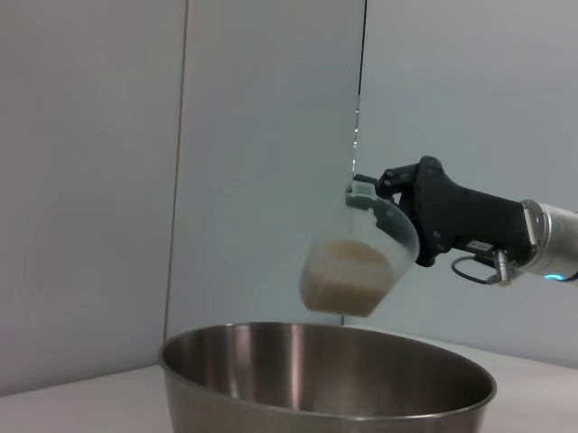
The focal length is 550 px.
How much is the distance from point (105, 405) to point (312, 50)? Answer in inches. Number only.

23.0

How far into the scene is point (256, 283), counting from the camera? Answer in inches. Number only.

30.2

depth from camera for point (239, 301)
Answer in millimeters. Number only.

743

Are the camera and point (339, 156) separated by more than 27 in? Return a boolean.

true

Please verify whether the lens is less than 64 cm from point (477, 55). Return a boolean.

false

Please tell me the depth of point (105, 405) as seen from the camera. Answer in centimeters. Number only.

49.7

